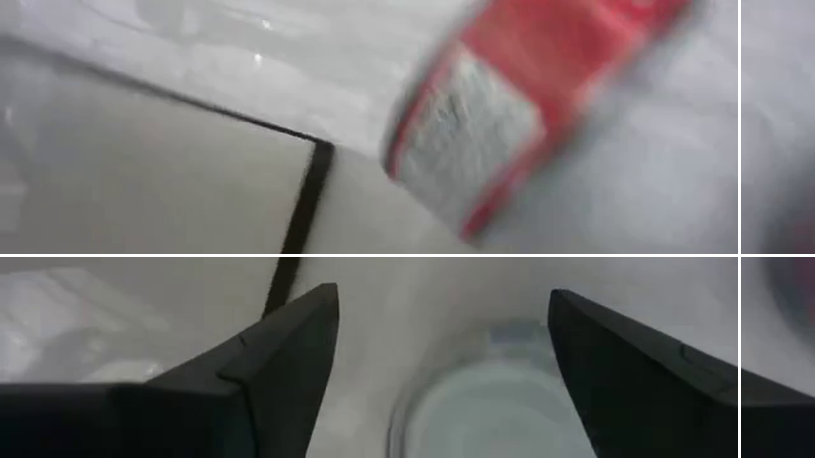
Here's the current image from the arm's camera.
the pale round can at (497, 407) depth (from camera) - 0.138 m
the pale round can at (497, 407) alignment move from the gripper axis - 0.019 m right, 0.048 m down
